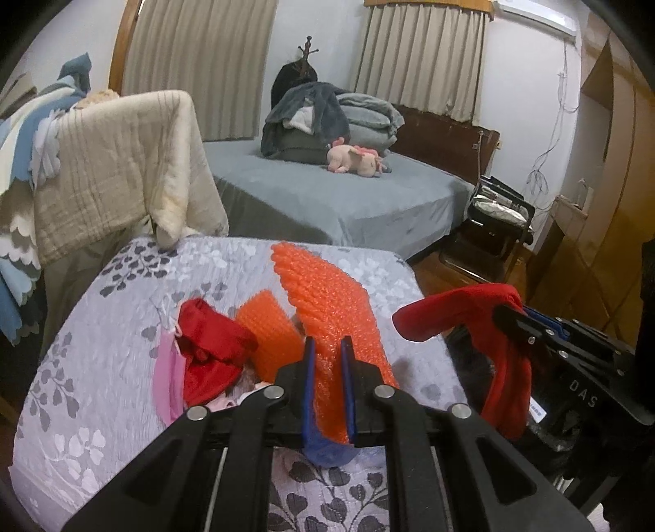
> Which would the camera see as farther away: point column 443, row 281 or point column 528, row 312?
point column 443, row 281
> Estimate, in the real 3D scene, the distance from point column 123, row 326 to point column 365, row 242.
Roughly 75.1 centimetres.
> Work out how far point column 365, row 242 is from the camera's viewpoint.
85.3 centimetres, roughly.
